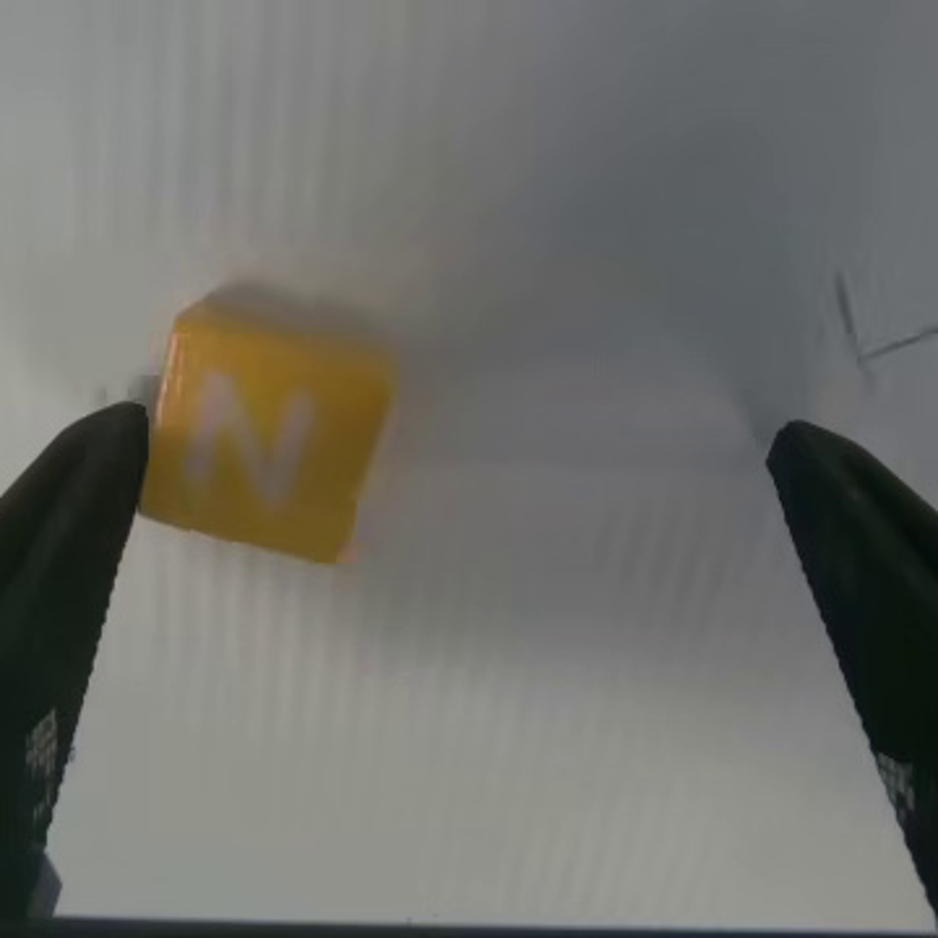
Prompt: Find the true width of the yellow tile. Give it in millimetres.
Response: 29 mm

